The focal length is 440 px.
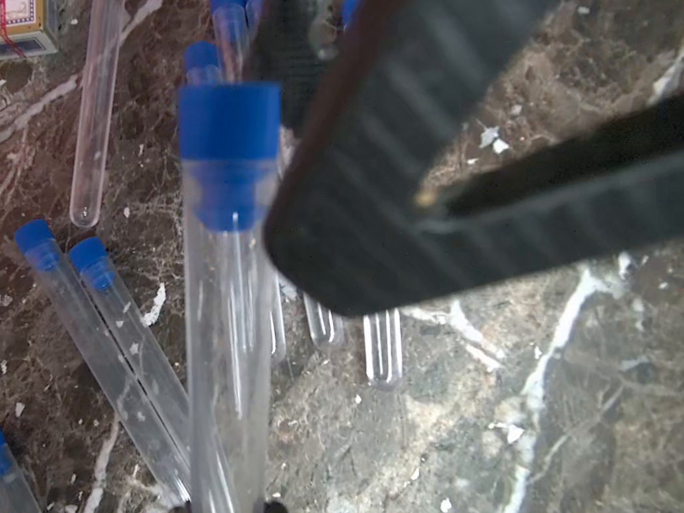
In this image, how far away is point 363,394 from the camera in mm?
201

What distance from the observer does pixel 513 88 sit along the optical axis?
0.227 metres

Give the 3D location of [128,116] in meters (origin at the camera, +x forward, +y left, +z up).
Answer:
(0.198, 0.102, 0.064)

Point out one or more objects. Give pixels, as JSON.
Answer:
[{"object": "clear test tube", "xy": [223, 368]}]

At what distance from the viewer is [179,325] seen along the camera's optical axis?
0.190 meters

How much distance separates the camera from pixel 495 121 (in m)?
0.224

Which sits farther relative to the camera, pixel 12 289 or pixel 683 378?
pixel 683 378

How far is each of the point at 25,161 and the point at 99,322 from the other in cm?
8.5

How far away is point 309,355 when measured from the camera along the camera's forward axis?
0.199 metres

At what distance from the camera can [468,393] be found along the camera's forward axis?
20.8 cm

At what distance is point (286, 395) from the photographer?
19.5 centimetres

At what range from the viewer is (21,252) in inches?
7.16

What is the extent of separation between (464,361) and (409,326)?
26 mm

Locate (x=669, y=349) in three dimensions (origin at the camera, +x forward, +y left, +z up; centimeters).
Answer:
(22.4, -12.7, -3.7)

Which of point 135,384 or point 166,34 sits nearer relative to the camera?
point 135,384

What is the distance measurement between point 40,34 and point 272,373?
18.1cm

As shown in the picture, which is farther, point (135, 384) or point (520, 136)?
point (520, 136)

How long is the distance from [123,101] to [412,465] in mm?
203
